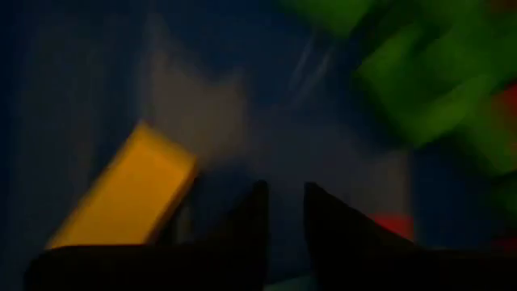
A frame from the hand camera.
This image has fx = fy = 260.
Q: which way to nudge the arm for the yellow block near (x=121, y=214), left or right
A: Left.
